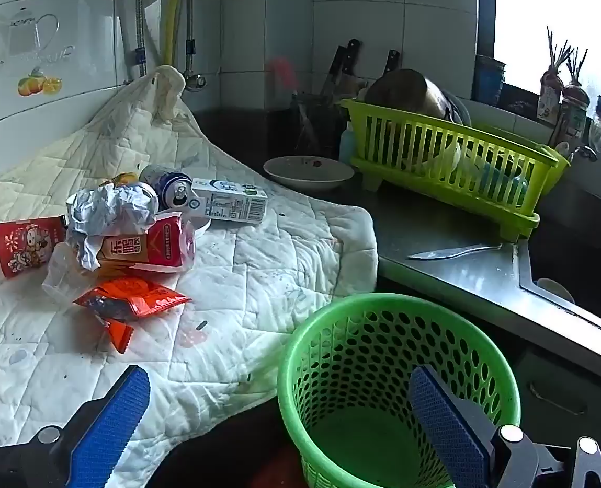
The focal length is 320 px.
Q: How far from the camera would you say pixel x=169, y=181 is?
A: Approx. 46.5 cm
Q: How far from the camera would you say pixel x=215, y=255 is?
A: Approx. 38.7 cm
Q: How far from the camera would you say pixel x=17, y=315 is?
A: Approx. 26.1 cm
Q: How far from the camera would you say pixel x=136, y=479 is?
A: Approx. 20.5 cm
Q: How far from the camera would you say pixel x=208, y=159 is?
A: Approx. 62.4 cm
Q: How far from the camera would you say pixel x=476, y=351 is?
A: Approx. 34.8 cm
Q: How far off is pixel x=191, y=400 from whoever took this picture?
A: Approx. 25.7 cm
